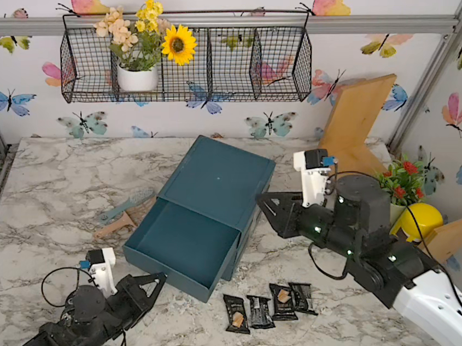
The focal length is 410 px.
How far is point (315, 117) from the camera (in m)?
1.16
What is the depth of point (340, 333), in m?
0.89
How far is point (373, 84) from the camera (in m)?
0.95
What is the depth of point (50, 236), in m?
1.04
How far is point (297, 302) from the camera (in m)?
0.91
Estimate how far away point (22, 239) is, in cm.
103.0
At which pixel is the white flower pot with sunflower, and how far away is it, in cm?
(145, 37), 87.5 cm
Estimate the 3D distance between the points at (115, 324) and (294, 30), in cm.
74.0
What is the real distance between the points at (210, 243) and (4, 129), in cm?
75.8
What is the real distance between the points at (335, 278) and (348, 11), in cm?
65.4
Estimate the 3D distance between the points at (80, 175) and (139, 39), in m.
0.45
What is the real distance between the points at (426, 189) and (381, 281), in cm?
71.7
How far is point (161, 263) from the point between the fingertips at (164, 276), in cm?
4.1
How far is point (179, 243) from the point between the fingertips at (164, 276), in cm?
7.5
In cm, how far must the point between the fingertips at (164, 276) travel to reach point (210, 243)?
11.2
